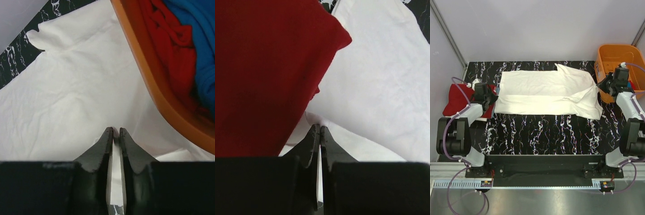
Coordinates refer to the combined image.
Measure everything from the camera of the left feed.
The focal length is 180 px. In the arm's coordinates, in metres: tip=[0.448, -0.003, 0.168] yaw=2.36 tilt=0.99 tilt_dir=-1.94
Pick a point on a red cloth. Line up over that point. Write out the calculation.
Red cloth: at (170, 40)
Spot straight below the gripper: (167, 121)
Offset right in the image ≈ 0.046 m
Offset up in the image ≈ 0.071 m
Image right, in the arm's axes = (cos(yaw), sin(yaw)) = (cos(2.36), sin(2.36)) = (-0.710, 0.704)
Image up, in the arm's axes = (-sin(yaw), cos(yaw)) = (-0.704, -0.710)
Move = offset right * image right + offset up * image up = 0.046 * (-0.710, 0.704) + 0.071 * (-0.704, -0.710) = (-0.083, -0.018) m
New position = tip + move = (0.448, -0.003) + (-0.083, -0.018) = (0.365, -0.021) m
Length of the move = sqrt((-0.083)^2 + (-0.018)^2) = 0.085 m
Lined up before moving (within 0.02 m)? 0.085 >= 0.02, so no
